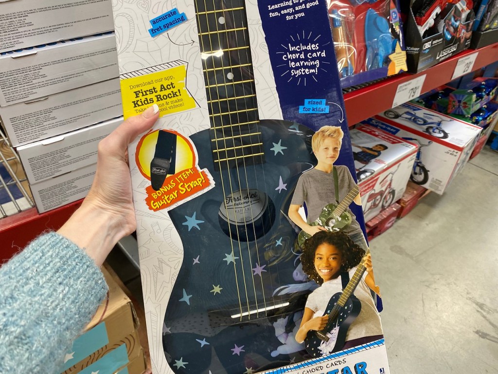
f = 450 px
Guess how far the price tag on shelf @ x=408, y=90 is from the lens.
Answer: roughly 143.7 centimeters
